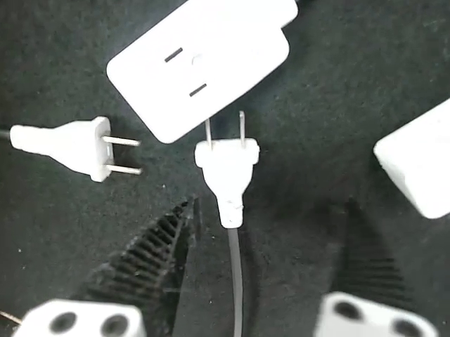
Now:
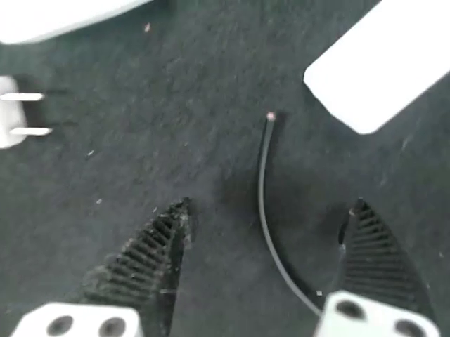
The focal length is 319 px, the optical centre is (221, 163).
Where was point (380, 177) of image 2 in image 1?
[423, 233]
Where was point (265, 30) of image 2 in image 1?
[347, 103]
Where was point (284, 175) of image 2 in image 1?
[337, 222]
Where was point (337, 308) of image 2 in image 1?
on the gripper
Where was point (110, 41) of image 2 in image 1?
hidden
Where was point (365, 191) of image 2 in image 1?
[407, 243]
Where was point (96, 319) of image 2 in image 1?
on the gripper
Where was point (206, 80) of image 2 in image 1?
[283, 138]
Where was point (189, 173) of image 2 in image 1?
[251, 212]
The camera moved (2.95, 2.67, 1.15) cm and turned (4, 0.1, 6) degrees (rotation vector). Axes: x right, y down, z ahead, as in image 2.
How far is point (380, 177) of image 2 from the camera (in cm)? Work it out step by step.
In image 1: (423, 233)
Lens distortion: small
Without the rotation = (423, 233) rotated by (-4, -0.1, -6) degrees = (433, 235)
Parallax in y = 235 - 177 = 58 px
Pixels from centre = 235 - 163 = 72 px
Depth = (focal length * move down - pixels from centre * move ahead) / parallax = (319 * 2.67 - 72 * 1.15) / 58 = (851.73 - 82.8) / 58 = 768.93 / 58 = 13.3 cm
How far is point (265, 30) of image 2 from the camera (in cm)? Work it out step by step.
In image 1: (347, 103)
Lens distortion: small
Without the rotation = (347, 103) rotated by (-4, -0.1, -6) degrees = (339, 113)
Parallax in y = 113 - 30 = 83 px
Pixels from centre = 113 - 163 = -50 px
Depth = (focal length * move down - pixels from centre * move ahead) / parallax = (319 * 2.67 - (-50) * 1.15) / 83 = (851.73 - (-57.5)) / 83 = 909.23 / 83 = 11.0 cm
